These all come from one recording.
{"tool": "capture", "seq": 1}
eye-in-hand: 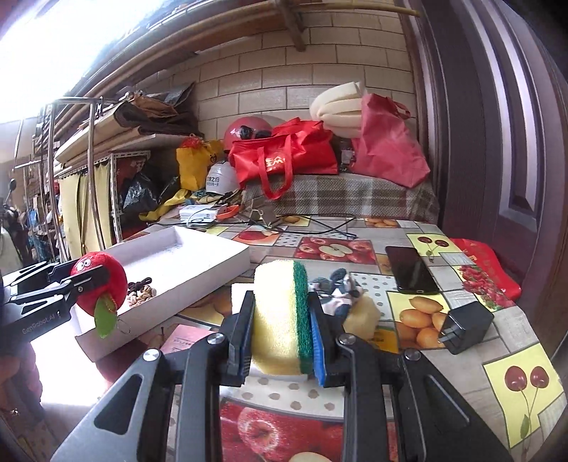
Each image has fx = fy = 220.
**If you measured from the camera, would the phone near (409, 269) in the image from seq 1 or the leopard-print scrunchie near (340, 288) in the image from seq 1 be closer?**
The leopard-print scrunchie.

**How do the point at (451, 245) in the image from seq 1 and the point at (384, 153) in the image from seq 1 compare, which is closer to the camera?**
The point at (451, 245) in the image from seq 1.

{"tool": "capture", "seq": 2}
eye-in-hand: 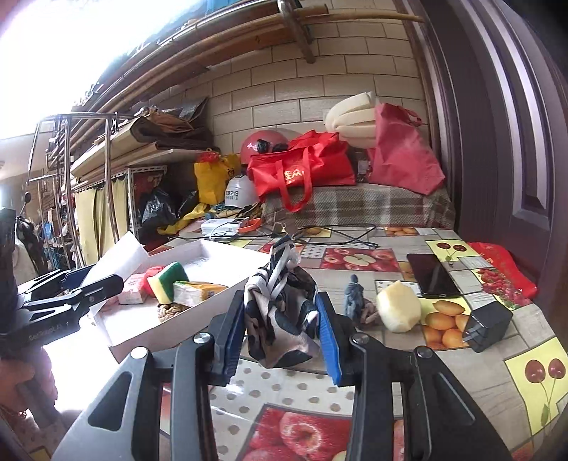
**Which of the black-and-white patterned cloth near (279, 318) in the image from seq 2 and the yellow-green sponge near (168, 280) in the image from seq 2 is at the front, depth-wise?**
The black-and-white patterned cloth.

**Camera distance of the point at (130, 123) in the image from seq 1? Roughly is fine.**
66 cm.

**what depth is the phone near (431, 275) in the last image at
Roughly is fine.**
33 cm.

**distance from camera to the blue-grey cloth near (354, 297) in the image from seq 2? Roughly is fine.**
24 cm.

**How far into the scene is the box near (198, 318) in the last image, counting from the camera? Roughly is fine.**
25 cm.

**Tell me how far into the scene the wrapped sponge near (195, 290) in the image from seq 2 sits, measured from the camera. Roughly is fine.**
25 cm.

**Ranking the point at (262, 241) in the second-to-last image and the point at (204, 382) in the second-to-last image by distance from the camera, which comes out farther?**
The point at (262, 241) in the second-to-last image.

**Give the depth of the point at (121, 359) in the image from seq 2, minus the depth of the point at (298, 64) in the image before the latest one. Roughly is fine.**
-72 cm.

